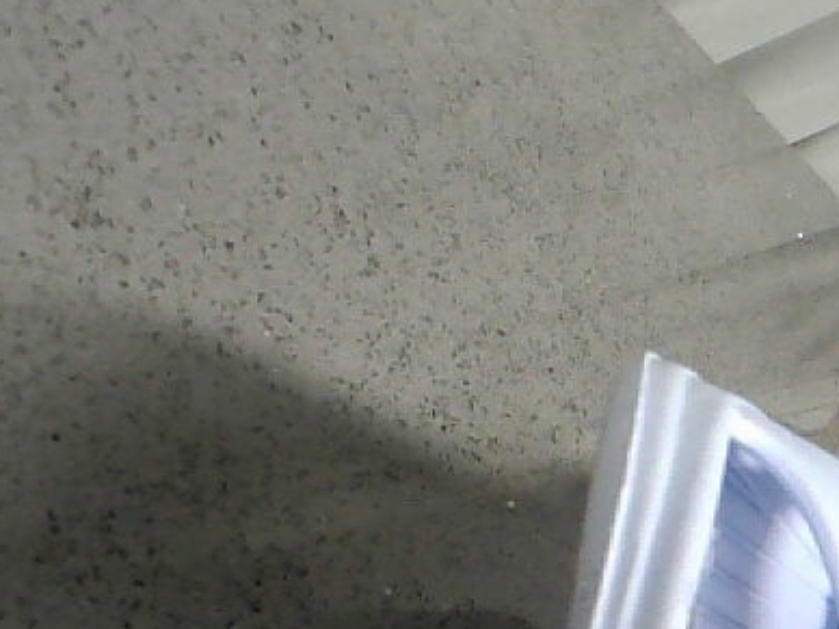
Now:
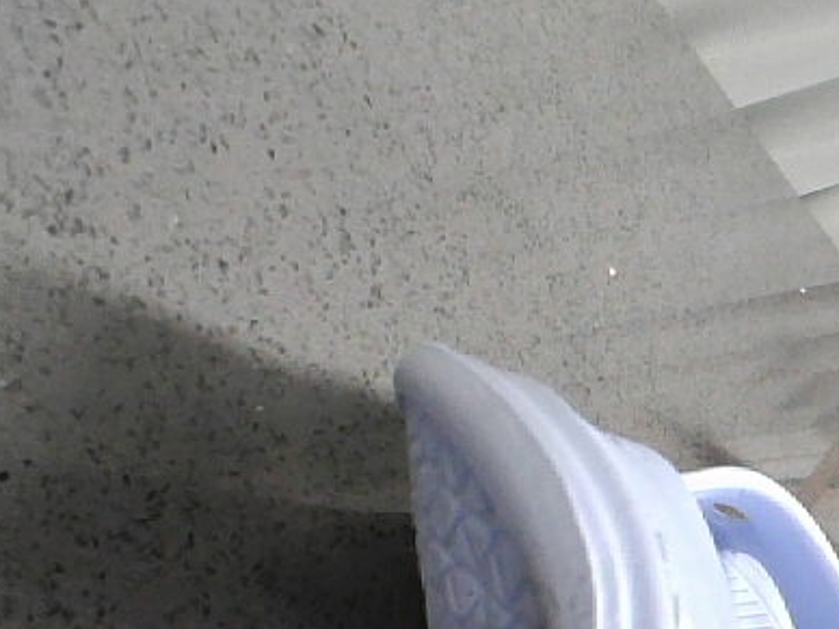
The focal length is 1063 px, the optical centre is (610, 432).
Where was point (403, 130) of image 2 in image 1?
[384, 111]
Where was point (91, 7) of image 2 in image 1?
[90, 25]
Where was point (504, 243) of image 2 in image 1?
[492, 209]
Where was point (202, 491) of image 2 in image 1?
[230, 446]
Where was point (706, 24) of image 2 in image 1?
out of view
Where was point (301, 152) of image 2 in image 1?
[291, 139]
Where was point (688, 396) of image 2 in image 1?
[689, 343]
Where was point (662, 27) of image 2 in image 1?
out of view
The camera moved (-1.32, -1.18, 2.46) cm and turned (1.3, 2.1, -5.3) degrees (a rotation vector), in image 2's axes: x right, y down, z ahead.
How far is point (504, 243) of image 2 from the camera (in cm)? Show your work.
Same point in image 1: (492, 209)
Lens distortion: small
With the camera's turn undone = (492, 209) rotated by (-1.3, -2.1, 5.3) degrees = (473, 221)
Parallax in x = 473 - 504 = -31 px
Pixels from centre = 473 - 610 = -137 px
Depth = (focal length * move right - pixels from centre * move ahead) / parallax = (1063 * (-1.32) - (-137) * 2.46) / (-31) = (-1403.16 - (-337.02)) / (-31) = -1066.14 / (-31) = 34.4 cm
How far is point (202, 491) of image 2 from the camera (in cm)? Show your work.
Same point in image 1: (230, 446)
Lens distortion: small
With the camera's turn undone = (230, 446) rotated by (-1.3, -2.1, 5.3) degrees = (185, 433)
Parallax in y = 433 - 491 = -58 px
Pixels from centre = 433 - 432 = 1 px
Depth = (focal length * move down - pixels from centre * move ahead) / parallax = (1063 * (-1.18) - 1 * 2.46) / (-58) = (-1254.34 - 2.46) / (-58) = -1256.8 / (-58) = 21.7 cm
